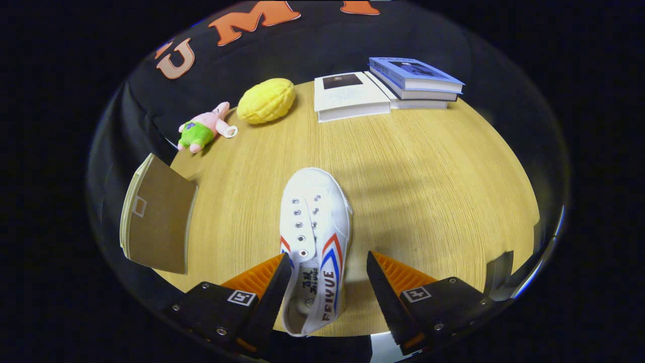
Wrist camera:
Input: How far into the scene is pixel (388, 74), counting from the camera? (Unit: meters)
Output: It's 0.298 m away.
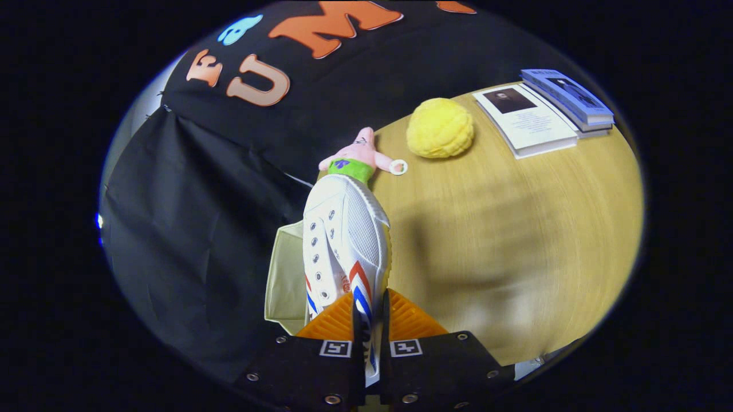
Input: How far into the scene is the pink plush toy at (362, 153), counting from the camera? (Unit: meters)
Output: It's 0.504 m away.
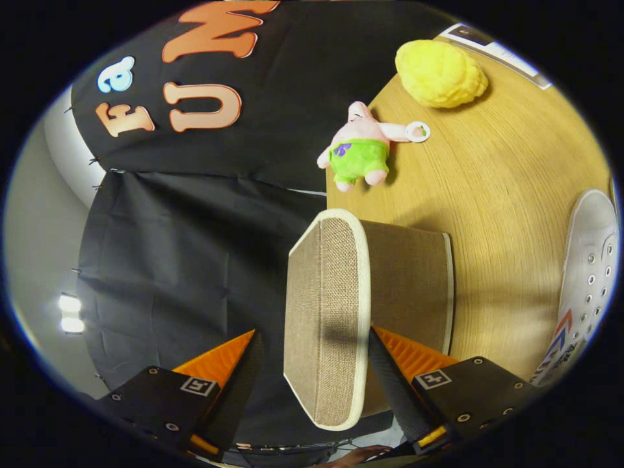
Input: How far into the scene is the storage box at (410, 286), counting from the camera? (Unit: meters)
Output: It's 0.202 m away.
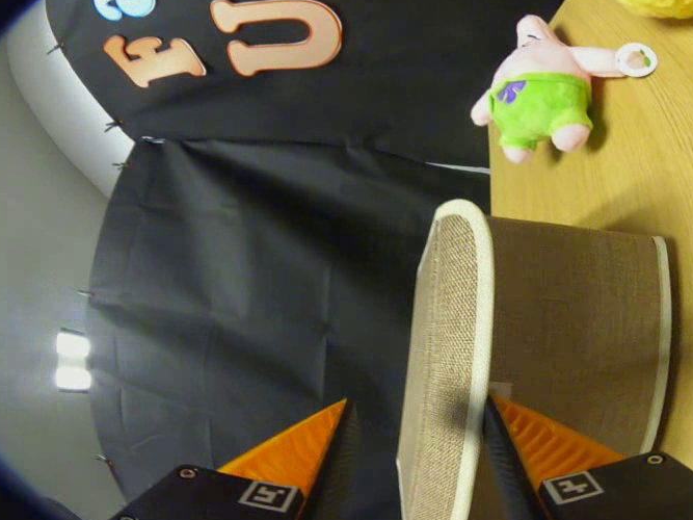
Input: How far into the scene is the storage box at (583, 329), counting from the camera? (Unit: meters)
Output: It's 0.160 m away.
